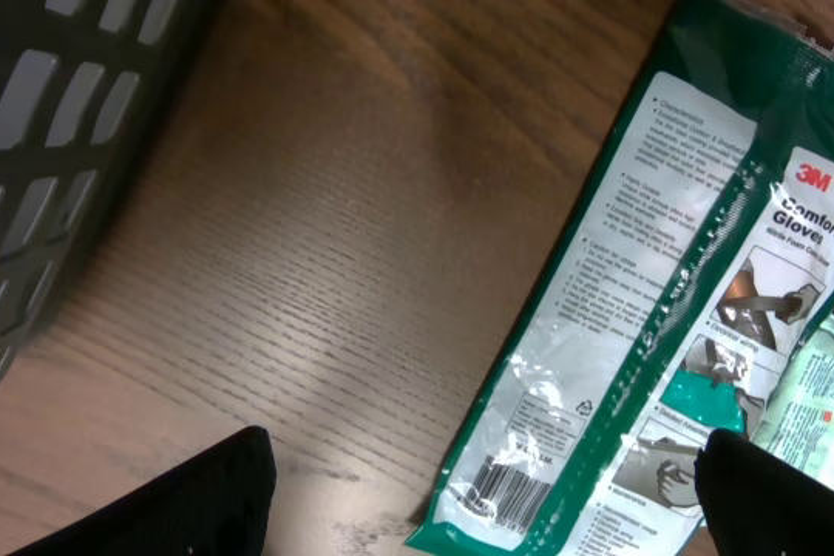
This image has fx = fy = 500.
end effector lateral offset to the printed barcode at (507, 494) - 13mm to the right
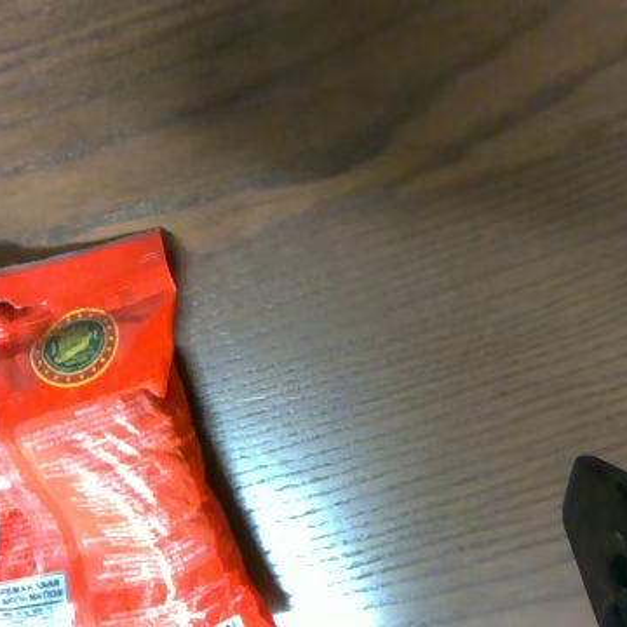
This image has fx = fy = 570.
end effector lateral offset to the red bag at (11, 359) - 83mm to the left
